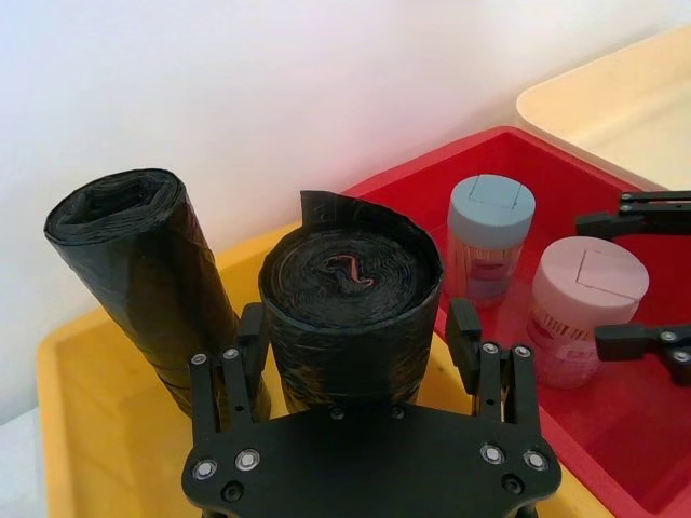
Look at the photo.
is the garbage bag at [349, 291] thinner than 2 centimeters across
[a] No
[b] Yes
a

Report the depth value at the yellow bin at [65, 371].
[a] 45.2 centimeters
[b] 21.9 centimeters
b

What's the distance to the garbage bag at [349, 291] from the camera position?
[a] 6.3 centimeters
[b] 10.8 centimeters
b

